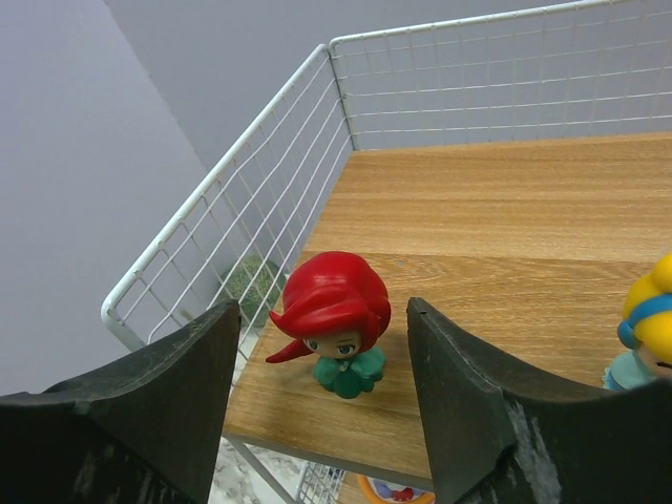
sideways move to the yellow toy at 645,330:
right 7.9 cm
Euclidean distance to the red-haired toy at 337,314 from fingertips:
3.2 cm
